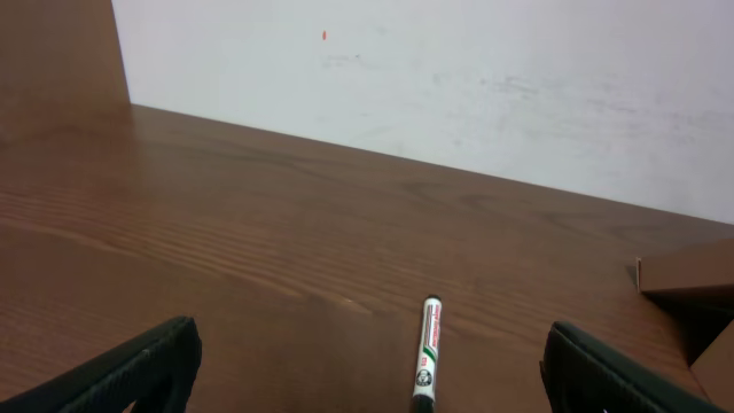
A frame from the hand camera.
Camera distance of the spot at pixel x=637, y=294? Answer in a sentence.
Measured from the camera, the spot at pixel x=637, y=294 is 394 mm away.
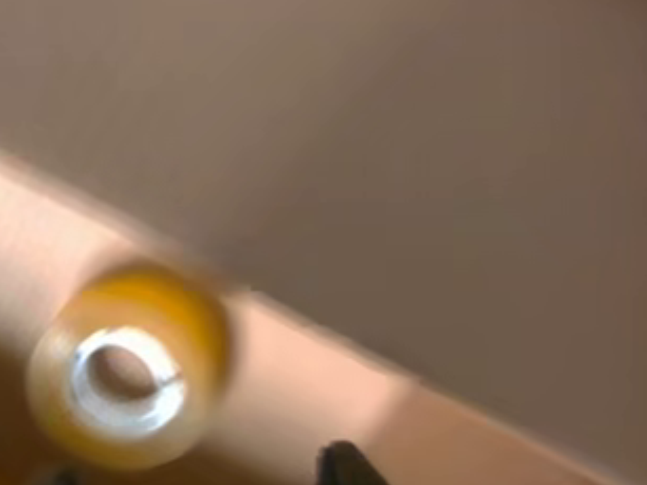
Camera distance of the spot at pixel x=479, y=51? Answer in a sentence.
Measured from the camera, the spot at pixel x=479, y=51 is 156 mm away.
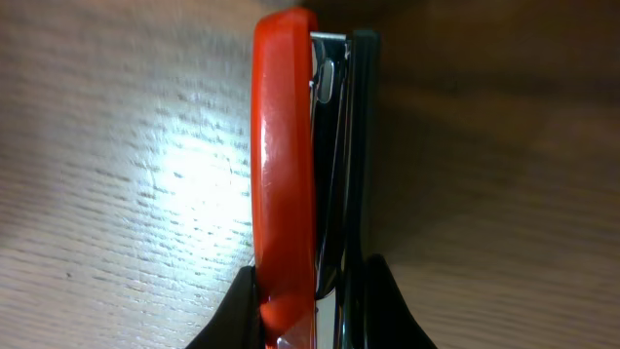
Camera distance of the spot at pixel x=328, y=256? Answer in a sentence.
Measured from the camera, the spot at pixel x=328, y=256 is 82 mm away.
